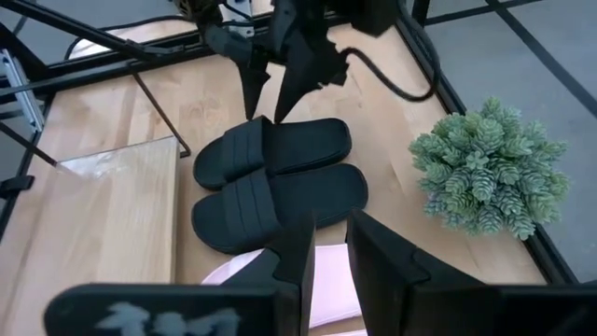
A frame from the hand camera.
the spot at [379, 32]/the spot at [255, 264] closer to camera = spot at [255, 264]
camera distance difference the spot at [98, 148] vs the spot at [196, 279] (cm) = 14.7
the spot at [147, 153] depth (from camera) (cm) = 46.1
depth reading for the spot at [391, 131] (cm) = 47.4
